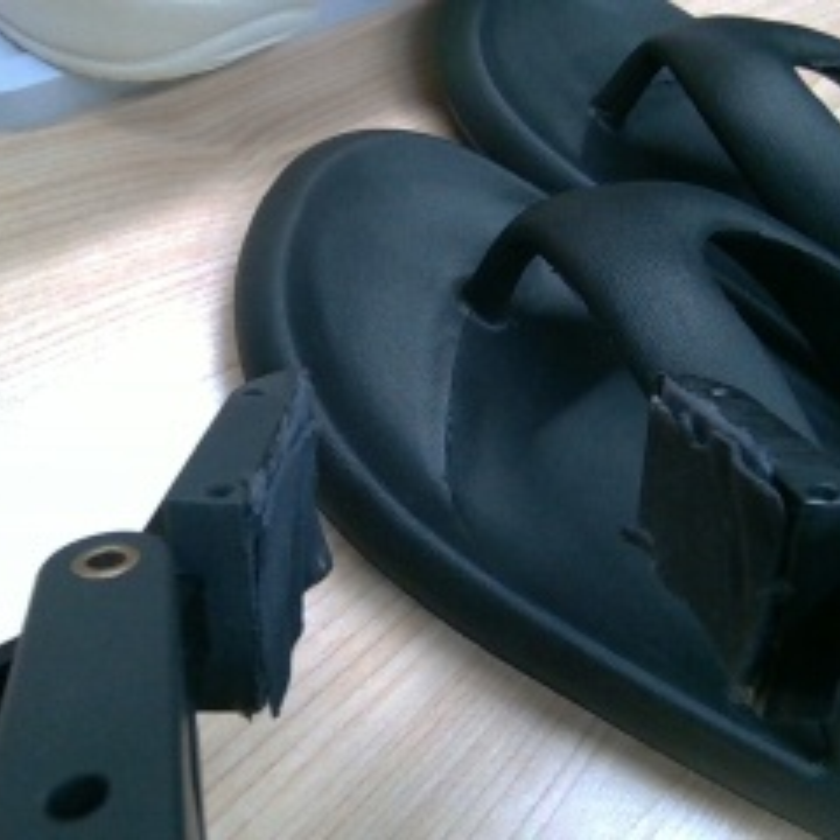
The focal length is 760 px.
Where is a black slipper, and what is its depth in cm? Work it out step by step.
Pixel: (484, 376)
Edge pixels: (485, 646), (733, 204)
Size in the image = √((733 − 485)² + (646 − 204)²) = 507 px
Real size ≈ 11.1 cm
Distance = focal length × real size ÷ size in the image = 760 × 11.1 ÷ 507 = 16.6 cm
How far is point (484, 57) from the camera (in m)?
0.223
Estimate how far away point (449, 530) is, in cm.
15.9
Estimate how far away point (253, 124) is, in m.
0.204
